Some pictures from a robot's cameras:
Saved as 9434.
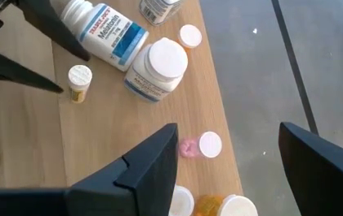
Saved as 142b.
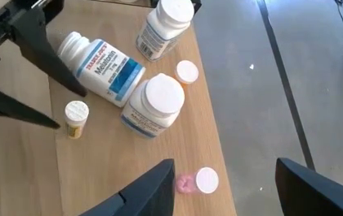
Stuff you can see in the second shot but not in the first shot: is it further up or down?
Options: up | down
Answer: up
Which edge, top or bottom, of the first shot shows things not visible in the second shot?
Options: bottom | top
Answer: bottom
